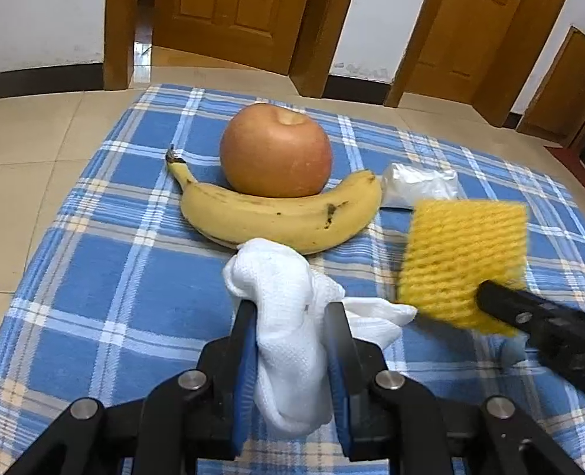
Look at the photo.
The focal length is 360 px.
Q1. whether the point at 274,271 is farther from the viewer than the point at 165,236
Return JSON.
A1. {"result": false}

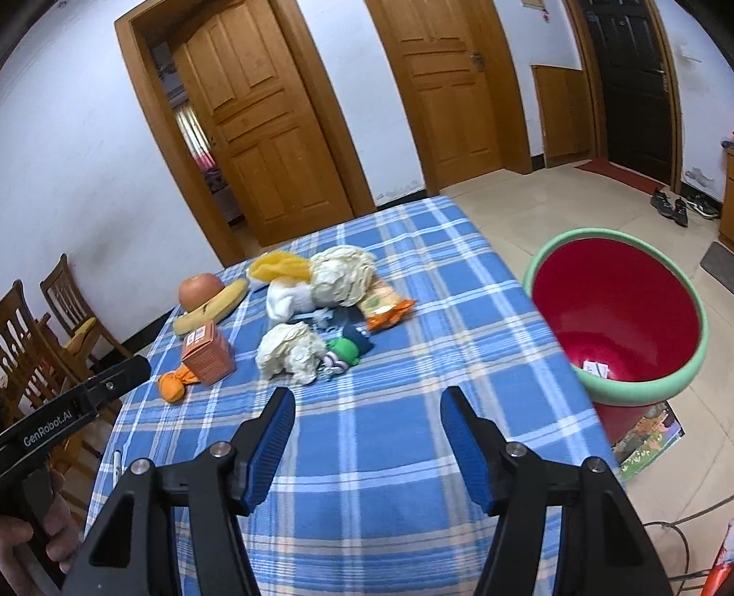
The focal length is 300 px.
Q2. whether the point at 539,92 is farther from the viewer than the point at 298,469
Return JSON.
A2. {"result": true}

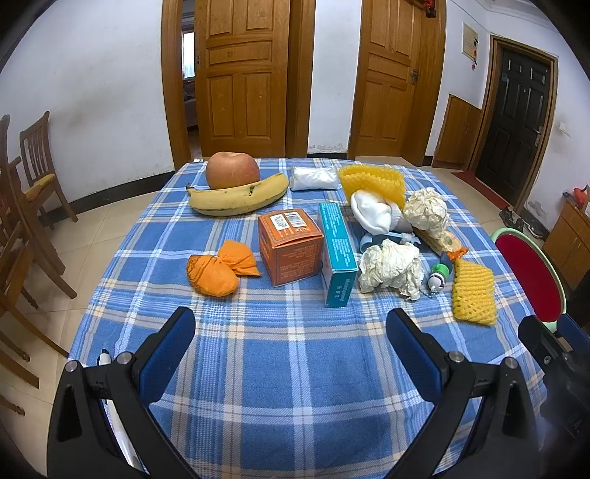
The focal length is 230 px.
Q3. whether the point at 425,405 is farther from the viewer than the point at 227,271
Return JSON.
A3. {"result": false}

